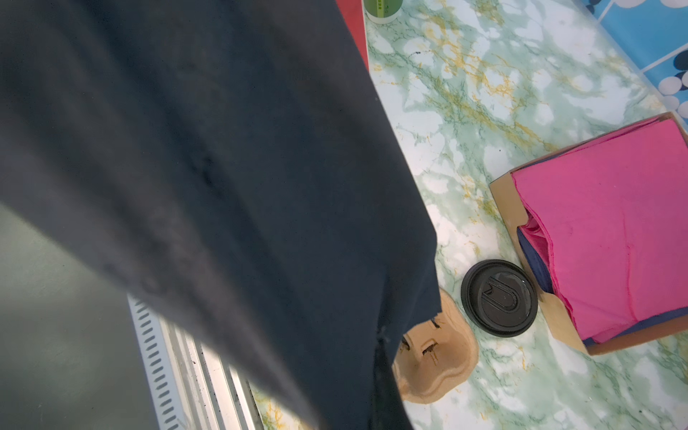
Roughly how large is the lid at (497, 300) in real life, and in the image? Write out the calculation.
Actual span ≈ 8.6 cm
Edge pixels: (481, 327), (518, 267)
Span in the image = √((518 - 481)² + (327 - 267)²) = 70 px
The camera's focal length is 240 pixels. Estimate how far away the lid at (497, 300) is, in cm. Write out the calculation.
Distance = focal length · actual span / span in the image = 240 · 8.6 / 70 = 29.5 cm
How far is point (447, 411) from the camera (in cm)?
30.7
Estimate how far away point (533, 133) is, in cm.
36.2
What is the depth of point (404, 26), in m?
0.410
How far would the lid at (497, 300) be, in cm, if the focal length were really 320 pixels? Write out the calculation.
Distance = focal length · actual span / span in the image = 320 · 8.6 / 70 = 39.3 cm
